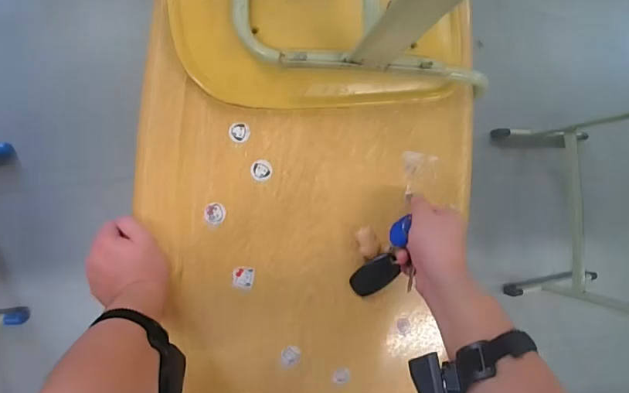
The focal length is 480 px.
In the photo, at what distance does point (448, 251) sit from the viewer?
1.531 feet

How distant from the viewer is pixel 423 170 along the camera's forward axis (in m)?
0.578

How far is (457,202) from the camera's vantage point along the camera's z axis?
583 mm

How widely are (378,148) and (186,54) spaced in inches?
9.83

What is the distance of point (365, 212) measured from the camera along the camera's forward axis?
0.566 m

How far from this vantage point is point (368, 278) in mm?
552

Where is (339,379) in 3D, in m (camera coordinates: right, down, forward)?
(0.033, 0.224, 0.556)

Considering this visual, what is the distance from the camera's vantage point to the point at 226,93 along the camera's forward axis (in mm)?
524

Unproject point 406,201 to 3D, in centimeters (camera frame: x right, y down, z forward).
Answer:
(11.2, 0.4, 57.4)

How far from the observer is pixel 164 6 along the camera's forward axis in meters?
0.505

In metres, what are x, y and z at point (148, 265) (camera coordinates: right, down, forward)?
(-0.177, 0.070, 0.480)

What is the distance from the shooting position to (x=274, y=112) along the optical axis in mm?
541

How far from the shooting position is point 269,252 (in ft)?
1.777
